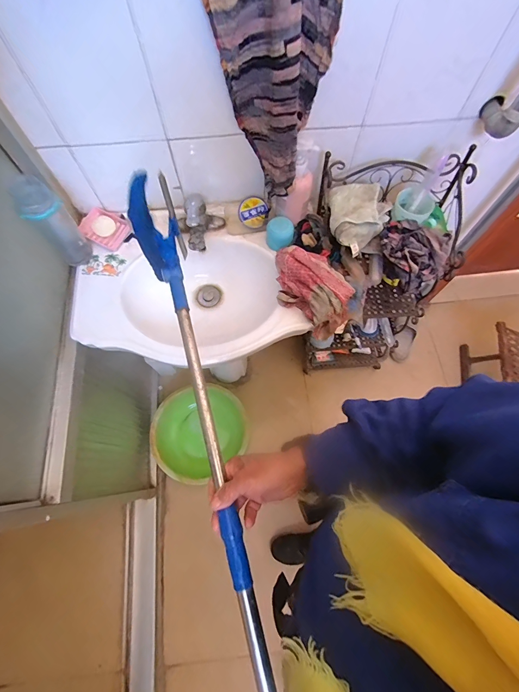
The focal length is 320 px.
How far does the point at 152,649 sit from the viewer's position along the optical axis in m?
1.069

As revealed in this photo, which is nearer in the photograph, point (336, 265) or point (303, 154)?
point (303, 154)

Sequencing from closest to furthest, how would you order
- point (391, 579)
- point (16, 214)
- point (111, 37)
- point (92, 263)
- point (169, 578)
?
point (391, 579) → point (111, 37) → point (16, 214) → point (92, 263) → point (169, 578)

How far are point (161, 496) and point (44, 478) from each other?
0.639 meters

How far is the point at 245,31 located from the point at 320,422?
4.060 feet

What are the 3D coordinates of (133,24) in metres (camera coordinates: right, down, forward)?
(-0.195, -0.497, 0.500)

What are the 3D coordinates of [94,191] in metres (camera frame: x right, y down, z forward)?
(-0.393, -0.369, 0.770)

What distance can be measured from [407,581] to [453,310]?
1485 millimetres

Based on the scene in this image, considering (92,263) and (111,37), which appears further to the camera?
(92,263)

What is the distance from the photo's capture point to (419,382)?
4.461 feet

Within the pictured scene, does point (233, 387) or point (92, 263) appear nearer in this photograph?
point (92, 263)

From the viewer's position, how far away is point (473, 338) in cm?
140.4

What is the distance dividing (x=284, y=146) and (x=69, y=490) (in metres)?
0.823

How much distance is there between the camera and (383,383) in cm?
137.6

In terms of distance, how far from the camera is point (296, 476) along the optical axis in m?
0.402

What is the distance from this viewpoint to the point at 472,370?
1.376m

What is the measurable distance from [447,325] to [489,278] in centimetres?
38.7

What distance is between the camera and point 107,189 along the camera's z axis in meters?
0.775

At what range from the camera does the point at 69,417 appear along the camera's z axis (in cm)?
72.9

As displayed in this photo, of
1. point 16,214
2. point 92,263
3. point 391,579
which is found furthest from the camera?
point 92,263

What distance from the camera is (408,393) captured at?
1372 mm

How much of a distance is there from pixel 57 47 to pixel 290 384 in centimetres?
117.3

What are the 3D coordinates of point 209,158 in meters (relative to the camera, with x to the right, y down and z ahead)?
(-0.129, -0.483, 0.831)
